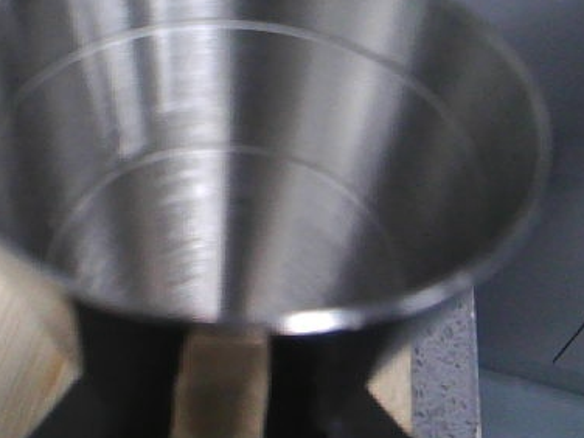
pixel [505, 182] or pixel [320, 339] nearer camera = pixel [320, 339]
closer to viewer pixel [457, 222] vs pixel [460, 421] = pixel [457, 222]
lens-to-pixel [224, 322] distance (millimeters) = 53
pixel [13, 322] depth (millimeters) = 182
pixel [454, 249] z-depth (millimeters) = 86
